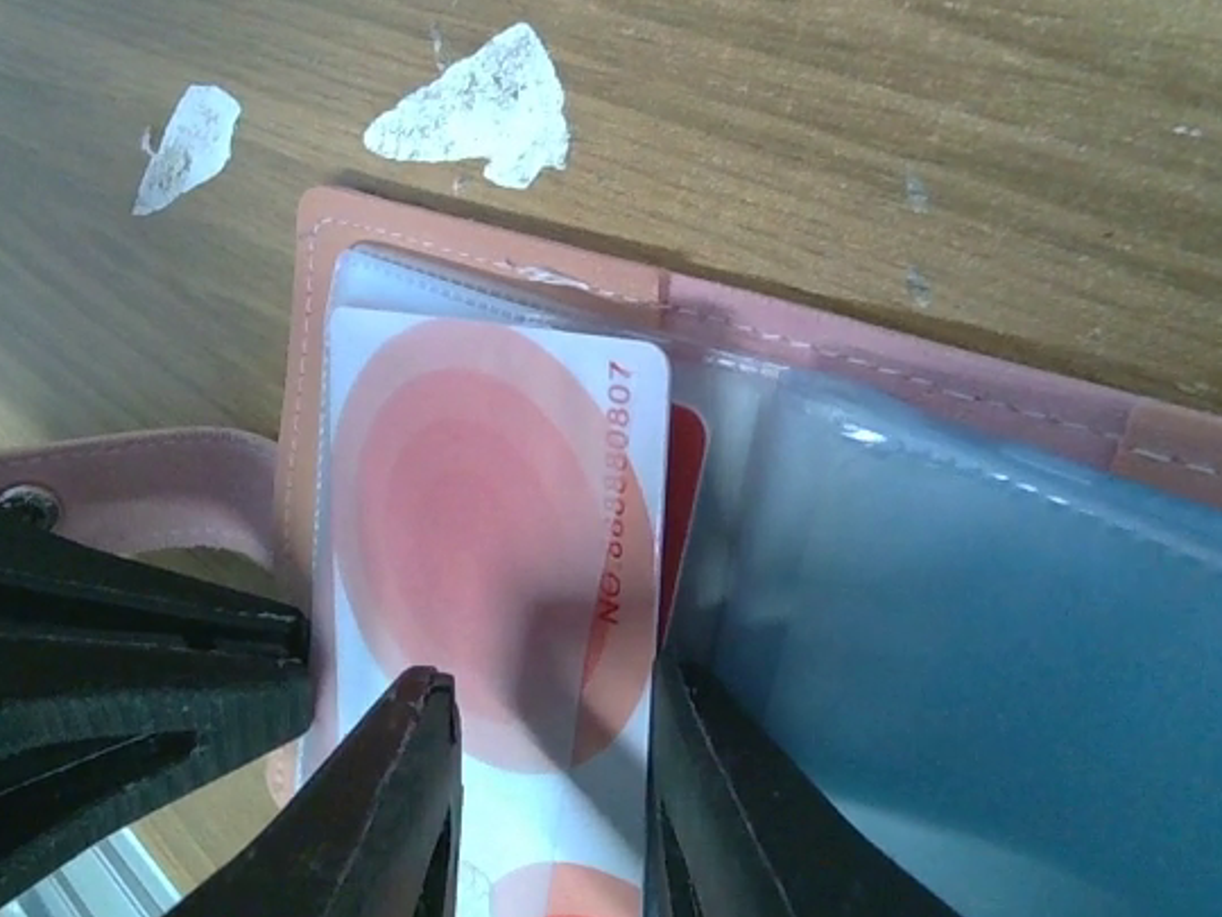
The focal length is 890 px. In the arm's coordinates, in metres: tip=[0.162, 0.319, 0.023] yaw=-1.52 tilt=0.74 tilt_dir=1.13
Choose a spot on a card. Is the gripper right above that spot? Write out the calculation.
Card: at (489, 537)
Where the gripper would land: (570, 707)
Gap right in the image ≈ -0.012 m
Gap up in the image ≈ 0.017 m
Image right, in the arm's axes = (cos(yaw), sin(yaw)) = (cos(-1.52), sin(-1.52)) = (0.051, -0.999)
Image up, in the arm's axes = (-sin(yaw), cos(yaw)) = (0.999, 0.051)
Move = gap right · image right + gap up · image up = -0.012 · (0.051, -0.999) + 0.017 · (0.999, 0.051) = (0.016, 0.013) m
New position = tip + move = (0.162, 0.319) + (0.016, 0.013) = (0.178, 0.332) m
Length of the move = √(0.016² + 0.013²) = 0.021 m
Lined up (within 0.02 m)? 0.021 ≥ 0.02, so no
